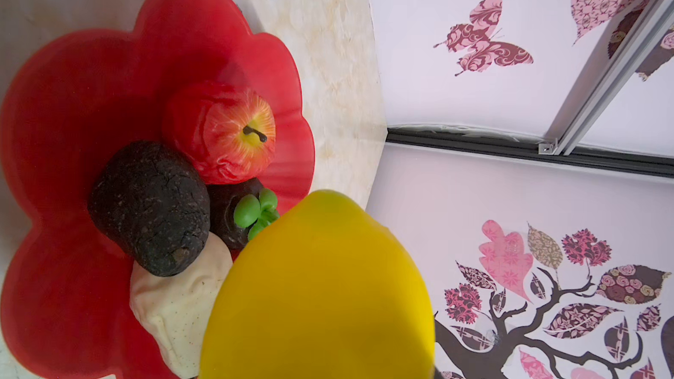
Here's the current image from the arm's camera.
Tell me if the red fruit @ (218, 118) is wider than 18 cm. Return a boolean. false
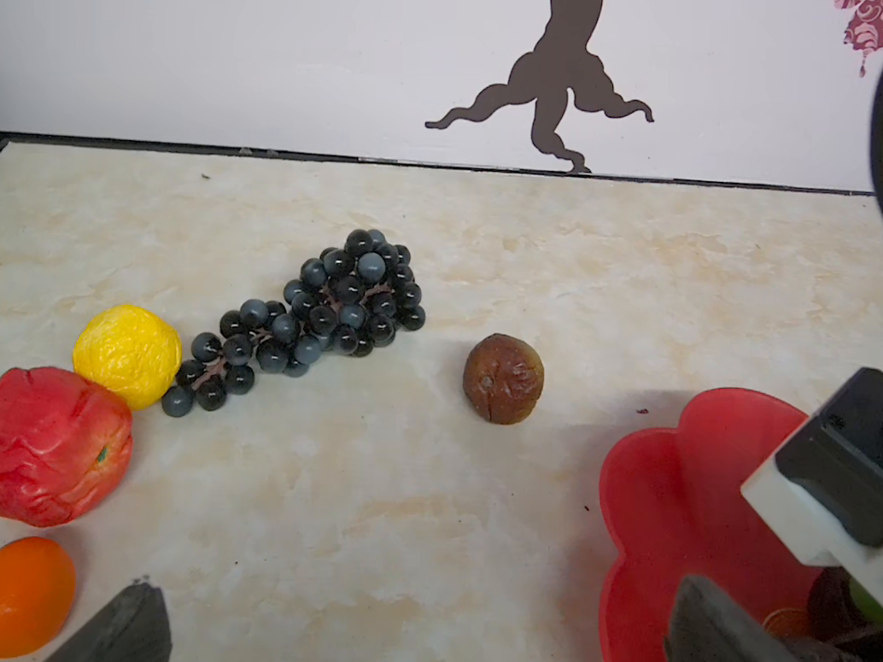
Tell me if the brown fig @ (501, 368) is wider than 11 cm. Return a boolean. false
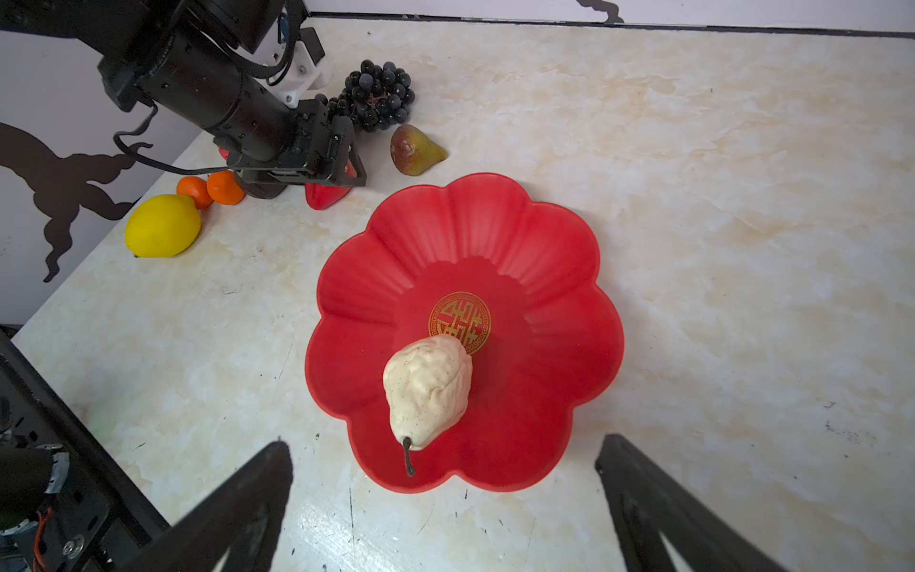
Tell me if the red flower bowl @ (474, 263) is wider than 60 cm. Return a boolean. false
